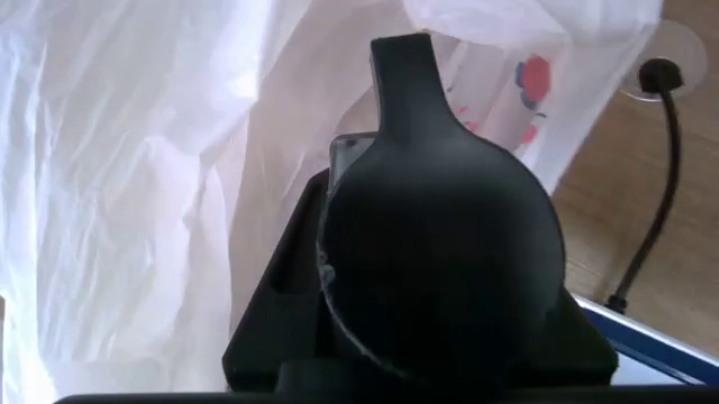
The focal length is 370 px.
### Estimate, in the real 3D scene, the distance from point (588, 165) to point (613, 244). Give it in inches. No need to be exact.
2 in

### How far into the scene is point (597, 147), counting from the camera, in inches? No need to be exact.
9 in

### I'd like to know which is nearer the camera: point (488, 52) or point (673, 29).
Point (488, 52)

